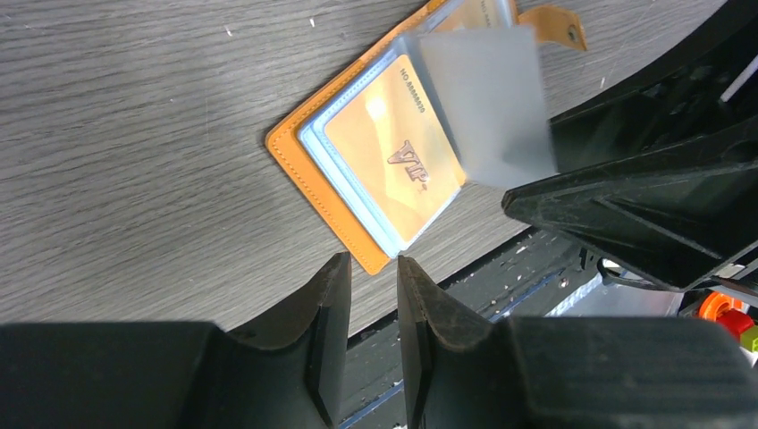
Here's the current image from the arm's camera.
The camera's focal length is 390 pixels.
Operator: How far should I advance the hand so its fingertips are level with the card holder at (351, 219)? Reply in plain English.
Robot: Close to 0.044 metres.
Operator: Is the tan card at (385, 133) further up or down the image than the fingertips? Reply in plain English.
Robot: In the image, the tan card at (385, 133) appears further up.
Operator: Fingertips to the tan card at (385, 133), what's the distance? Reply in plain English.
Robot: 0.069 metres.
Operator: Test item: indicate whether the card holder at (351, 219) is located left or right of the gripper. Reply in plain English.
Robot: left
